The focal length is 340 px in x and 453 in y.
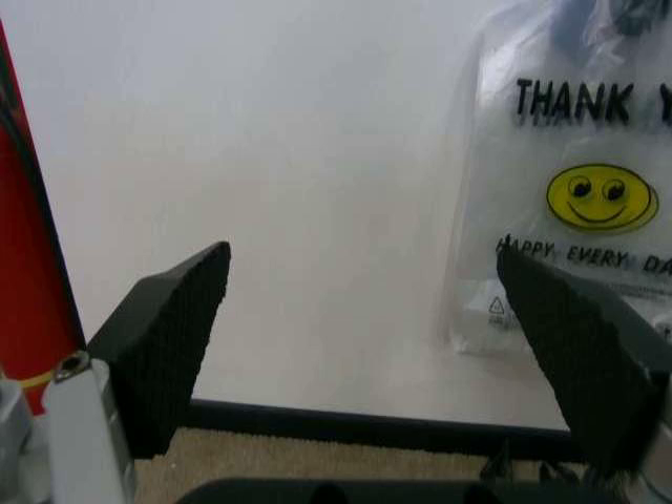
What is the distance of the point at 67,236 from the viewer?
0.54 metres

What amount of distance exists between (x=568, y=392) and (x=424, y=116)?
396 millimetres

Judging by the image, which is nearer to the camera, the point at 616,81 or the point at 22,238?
the point at 616,81

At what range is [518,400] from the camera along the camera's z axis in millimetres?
567

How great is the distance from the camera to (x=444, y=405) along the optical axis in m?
0.58

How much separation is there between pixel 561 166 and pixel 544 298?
39.1 cm

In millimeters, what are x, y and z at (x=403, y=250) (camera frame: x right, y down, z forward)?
(102, -5, 504)

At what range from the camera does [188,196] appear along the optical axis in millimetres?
505

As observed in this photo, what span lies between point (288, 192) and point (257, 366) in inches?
9.52

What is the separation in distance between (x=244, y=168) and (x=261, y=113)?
0.06 m

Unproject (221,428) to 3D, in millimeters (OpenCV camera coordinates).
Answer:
(-209, 241, 625)

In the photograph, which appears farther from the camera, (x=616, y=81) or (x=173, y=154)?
(x=173, y=154)

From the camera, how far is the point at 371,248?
507mm

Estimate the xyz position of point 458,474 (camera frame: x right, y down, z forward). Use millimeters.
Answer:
(211, 280, 578)

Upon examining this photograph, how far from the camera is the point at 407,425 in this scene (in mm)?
595

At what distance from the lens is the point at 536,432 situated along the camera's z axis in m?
0.58

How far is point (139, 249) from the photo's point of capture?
53.7 cm

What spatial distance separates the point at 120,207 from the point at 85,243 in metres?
0.09

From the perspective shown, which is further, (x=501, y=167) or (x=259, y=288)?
(x=259, y=288)

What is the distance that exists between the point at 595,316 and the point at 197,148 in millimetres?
493

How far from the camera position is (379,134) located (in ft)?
1.51
